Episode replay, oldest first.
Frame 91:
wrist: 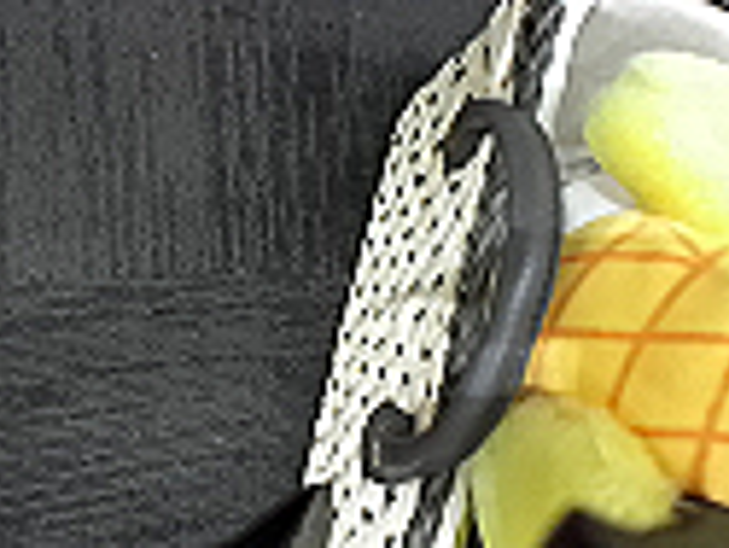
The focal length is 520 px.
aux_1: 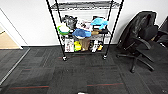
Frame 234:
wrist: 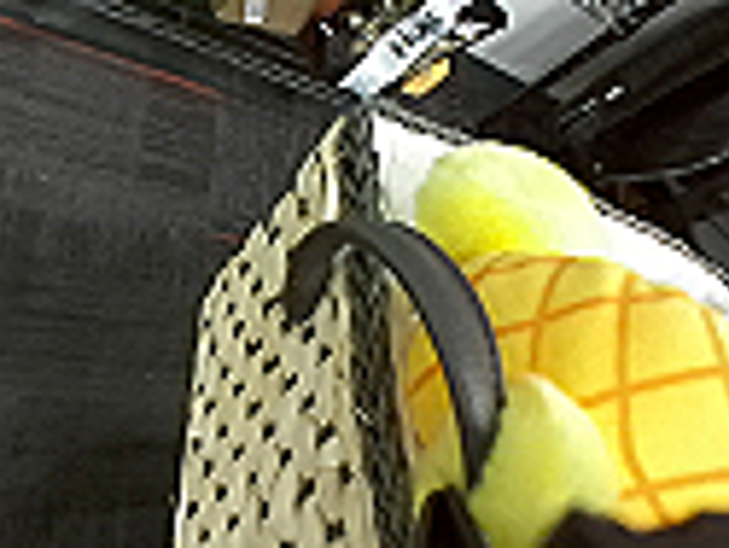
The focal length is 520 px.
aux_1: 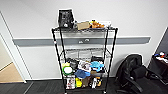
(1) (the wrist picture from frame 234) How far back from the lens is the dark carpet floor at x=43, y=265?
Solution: about 0.301 m
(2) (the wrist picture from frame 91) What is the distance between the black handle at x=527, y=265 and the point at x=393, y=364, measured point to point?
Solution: about 0.117 m
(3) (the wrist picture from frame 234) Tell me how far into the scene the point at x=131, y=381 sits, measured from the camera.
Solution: about 0.308 m
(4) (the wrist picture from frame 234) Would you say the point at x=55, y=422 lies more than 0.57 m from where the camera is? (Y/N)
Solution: N
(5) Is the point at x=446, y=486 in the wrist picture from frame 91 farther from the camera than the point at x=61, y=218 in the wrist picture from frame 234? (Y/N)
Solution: N
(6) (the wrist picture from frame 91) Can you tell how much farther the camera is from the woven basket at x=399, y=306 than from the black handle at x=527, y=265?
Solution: about 0.118 m
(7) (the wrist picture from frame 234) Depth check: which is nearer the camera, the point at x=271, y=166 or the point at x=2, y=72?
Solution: the point at x=2, y=72
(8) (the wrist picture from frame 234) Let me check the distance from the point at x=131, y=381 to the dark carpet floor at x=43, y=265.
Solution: about 0.081 m
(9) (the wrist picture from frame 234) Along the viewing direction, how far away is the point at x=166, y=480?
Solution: about 0.302 m
